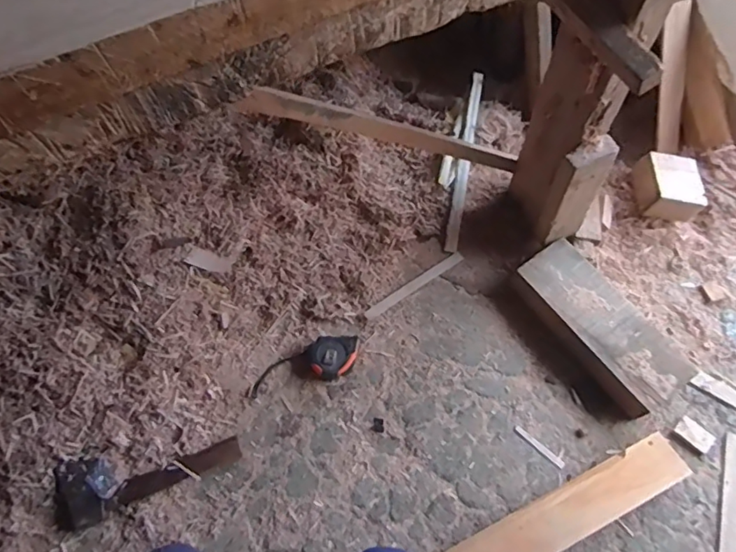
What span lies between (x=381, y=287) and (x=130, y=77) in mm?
689

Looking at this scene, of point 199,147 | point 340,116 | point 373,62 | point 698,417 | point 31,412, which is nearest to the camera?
point 340,116

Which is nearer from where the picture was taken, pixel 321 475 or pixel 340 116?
pixel 340 116

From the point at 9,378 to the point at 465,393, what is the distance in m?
0.749

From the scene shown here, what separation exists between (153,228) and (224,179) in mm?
175

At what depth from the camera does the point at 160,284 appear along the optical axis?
85.2cm

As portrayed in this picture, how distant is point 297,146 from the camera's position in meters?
1.027

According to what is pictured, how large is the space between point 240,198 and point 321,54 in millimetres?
554

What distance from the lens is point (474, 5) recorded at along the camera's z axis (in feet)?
1.536

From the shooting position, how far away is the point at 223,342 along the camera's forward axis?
2.955 ft

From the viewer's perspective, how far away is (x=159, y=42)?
345 mm

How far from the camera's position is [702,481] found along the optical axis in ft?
2.785

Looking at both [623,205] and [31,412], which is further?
[623,205]

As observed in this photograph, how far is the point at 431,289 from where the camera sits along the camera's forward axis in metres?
1.002

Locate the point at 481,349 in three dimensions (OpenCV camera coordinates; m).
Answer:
(0.201, 0.132, 0.955)

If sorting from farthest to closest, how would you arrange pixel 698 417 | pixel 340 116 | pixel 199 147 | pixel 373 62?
pixel 373 62 > pixel 199 147 > pixel 698 417 > pixel 340 116

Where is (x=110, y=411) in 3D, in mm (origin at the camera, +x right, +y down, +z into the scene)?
(-420, 221, 834)

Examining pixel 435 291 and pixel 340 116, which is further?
pixel 435 291

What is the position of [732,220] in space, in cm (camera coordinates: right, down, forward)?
(69.8, -10.7, 105.5)

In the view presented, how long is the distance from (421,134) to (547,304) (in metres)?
0.376

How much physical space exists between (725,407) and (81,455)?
41.27 inches

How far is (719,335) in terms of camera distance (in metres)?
0.963

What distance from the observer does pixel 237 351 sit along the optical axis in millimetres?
912
